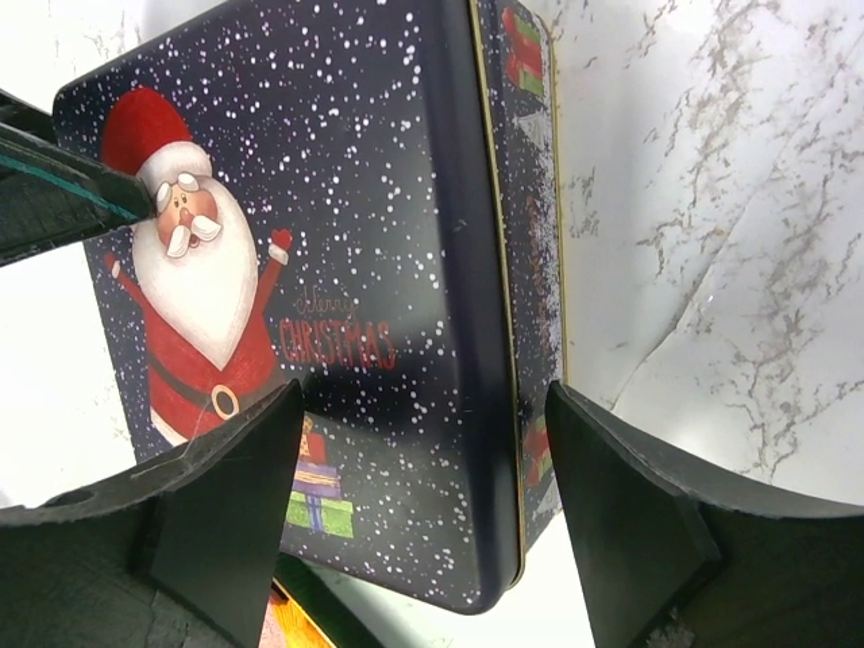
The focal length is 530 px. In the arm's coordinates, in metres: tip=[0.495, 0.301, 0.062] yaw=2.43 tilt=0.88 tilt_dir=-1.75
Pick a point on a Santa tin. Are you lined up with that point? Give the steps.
Santa tin: at (343, 161)
Going straight down, the gripper lands at: (422, 398)
Offset right in the picture ≈ -0.008 m
Offset up in the picture ≈ 0.063 m
Picture right, in the arm's axes = (cos(yaw), sin(yaw)) = (cos(2.43), sin(2.43)) = (-0.757, 0.653)
Picture up, in the arm's axes = (-sin(yaw), cos(yaw)) = (-0.653, -0.757)
Move = offset right × picture right + offset up × picture up = -0.008 × (-0.757, 0.653) + 0.063 × (-0.653, -0.757) = (-0.035, -0.053) m
Goal = tip + move = (0.495, 0.301) + (-0.035, -0.053) = (0.460, 0.248) m
Distance to move = √((-0.035)² + (-0.053)²) = 0.064 m
Lined up (within 0.02 m)? 0.064 ≥ 0.02, so no
